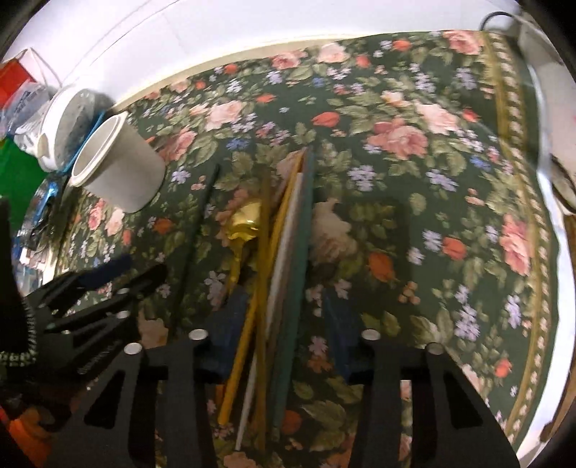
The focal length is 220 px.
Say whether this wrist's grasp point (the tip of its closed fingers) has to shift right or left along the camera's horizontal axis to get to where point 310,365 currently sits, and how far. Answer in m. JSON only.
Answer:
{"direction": "right", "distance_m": 0.019}

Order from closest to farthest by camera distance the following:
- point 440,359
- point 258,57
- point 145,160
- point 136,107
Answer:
point 440,359 → point 145,160 → point 258,57 → point 136,107

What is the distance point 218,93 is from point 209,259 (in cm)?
25.0

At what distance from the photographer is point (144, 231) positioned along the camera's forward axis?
211 mm

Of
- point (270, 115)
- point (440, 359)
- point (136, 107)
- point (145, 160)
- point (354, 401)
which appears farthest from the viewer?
point (136, 107)

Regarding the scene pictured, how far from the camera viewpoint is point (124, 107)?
334 mm

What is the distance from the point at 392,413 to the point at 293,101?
276 mm

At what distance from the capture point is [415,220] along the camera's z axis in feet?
0.47

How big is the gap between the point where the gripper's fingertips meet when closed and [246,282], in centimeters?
4.7

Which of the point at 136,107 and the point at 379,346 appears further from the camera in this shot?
the point at 136,107

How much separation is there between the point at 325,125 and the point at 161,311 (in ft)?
0.79

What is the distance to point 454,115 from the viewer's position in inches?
6.80

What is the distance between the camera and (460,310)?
0.12 m

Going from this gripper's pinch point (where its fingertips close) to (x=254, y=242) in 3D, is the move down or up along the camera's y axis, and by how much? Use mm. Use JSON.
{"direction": "up", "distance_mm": 33}

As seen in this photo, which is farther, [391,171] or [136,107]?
[136,107]

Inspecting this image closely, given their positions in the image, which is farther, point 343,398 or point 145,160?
point 145,160

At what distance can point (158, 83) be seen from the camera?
29.4 cm

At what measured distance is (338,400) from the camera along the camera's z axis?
12.0 cm

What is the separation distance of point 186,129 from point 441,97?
33.3 cm

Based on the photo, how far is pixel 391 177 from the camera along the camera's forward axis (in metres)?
0.16

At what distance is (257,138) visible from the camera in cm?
21.4

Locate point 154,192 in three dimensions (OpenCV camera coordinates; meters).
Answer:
(-0.146, -0.052, 0.223)

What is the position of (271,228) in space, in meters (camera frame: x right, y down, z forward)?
(-0.008, -0.007, 0.172)

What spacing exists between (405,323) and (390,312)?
1.4 centimetres

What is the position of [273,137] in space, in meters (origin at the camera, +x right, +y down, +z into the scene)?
(-0.008, -0.102, 0.209)

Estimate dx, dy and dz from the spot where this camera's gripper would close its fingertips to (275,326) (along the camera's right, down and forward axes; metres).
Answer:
(-0.005, 0.025, 0.017)

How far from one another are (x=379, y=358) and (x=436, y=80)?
0.984 feet
